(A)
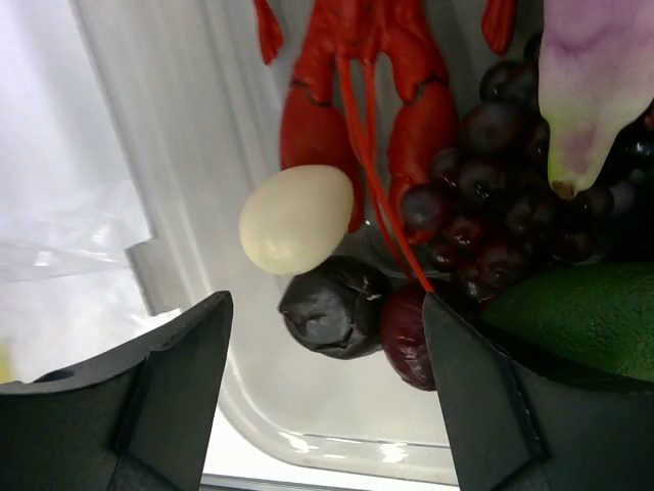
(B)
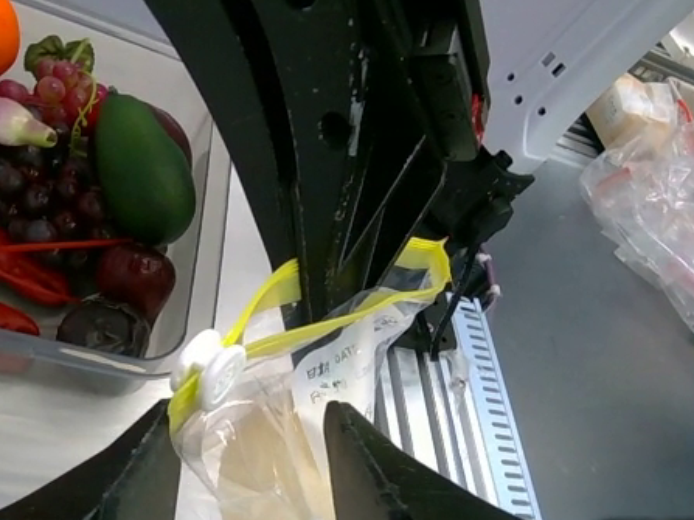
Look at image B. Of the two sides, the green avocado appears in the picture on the left.
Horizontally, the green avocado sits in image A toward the right.
